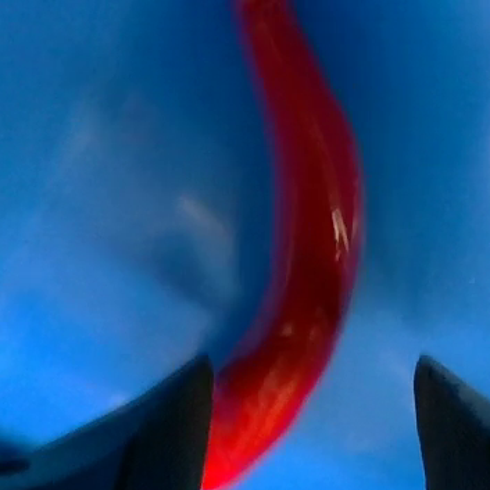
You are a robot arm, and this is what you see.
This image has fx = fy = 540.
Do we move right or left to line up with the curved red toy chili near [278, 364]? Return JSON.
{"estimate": "left"}
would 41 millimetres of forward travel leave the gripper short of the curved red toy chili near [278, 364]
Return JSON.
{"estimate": false}
